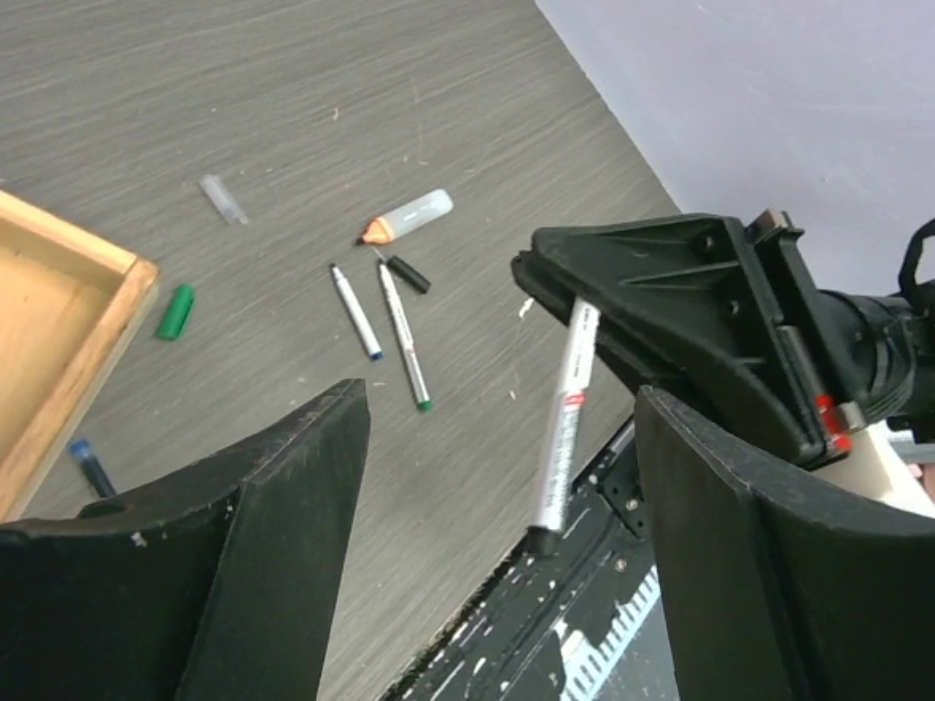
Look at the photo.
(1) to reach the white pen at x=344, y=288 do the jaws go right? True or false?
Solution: false
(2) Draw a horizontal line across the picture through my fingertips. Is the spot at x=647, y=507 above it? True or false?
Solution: false
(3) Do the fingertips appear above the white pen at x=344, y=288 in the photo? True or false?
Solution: false
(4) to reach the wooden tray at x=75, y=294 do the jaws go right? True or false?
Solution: false
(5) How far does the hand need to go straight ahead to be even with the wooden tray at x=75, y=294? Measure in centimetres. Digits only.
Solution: 18.9
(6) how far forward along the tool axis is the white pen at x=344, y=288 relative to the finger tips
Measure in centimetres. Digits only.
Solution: 26.0
